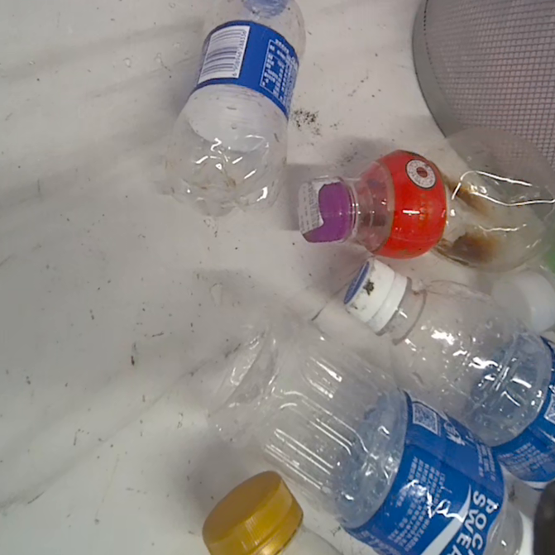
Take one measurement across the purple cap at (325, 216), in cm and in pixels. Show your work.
Real size ≈ 3.1 cm
Opposite edges: (323, 178), (327, 241)
Size in pixels = √((327 - 323)² + (241 - 178)²) = 63 px
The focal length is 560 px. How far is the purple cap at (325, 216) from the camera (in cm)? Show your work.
Distance = focal length × real size / size in pixels = 560 × 3.1 / 63 = 27.6 cm
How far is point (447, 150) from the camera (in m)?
0.38
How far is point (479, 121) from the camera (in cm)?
36.6
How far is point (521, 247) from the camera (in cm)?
32.7
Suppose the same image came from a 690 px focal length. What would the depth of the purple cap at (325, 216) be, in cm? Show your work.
Distance = focal length × real size / size in pixels = 690 × 3.1 / 63 = 34.0 cm
